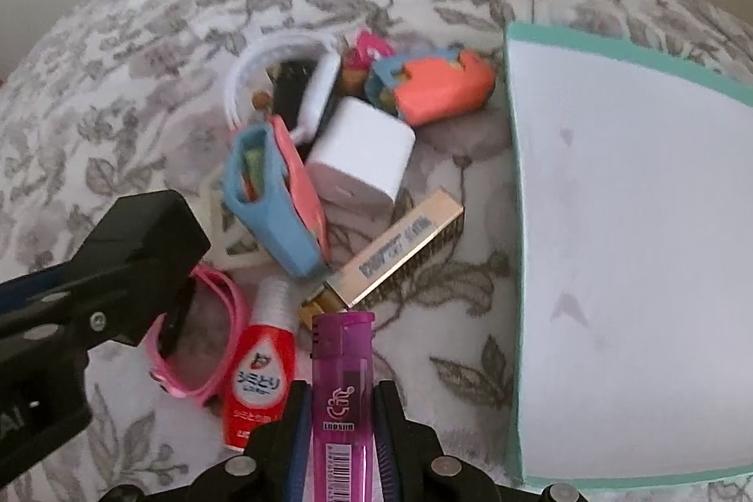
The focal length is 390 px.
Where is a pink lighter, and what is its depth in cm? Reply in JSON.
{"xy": [342, 336], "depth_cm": 11.5}
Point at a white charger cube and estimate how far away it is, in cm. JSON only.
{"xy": [360, 156], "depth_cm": 16.1}
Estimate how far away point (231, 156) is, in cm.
12.7
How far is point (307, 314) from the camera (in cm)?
15.5
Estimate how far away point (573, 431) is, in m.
0.129
